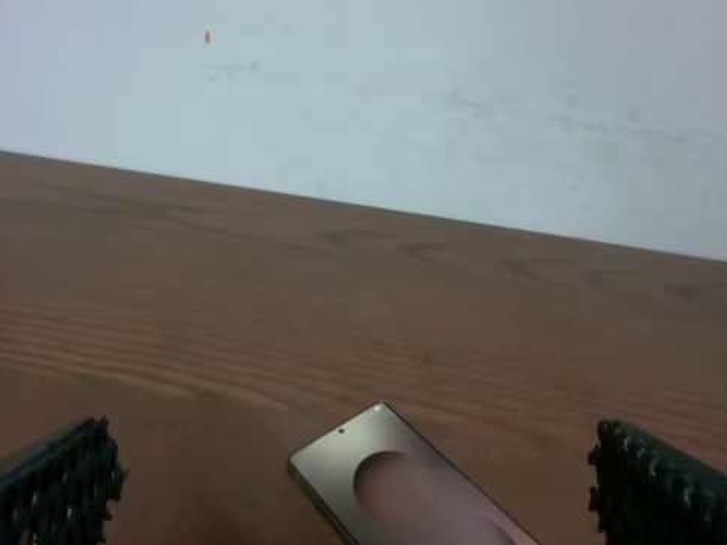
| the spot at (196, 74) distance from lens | 21.6 inches. |
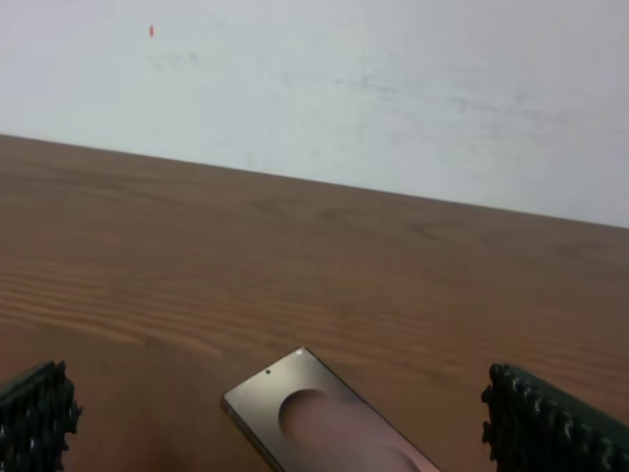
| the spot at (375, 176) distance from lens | 24.5 inches. |
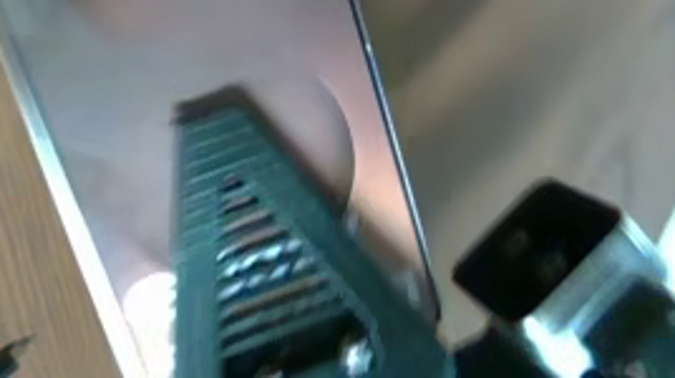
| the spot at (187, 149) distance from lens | 6.6 inches. |
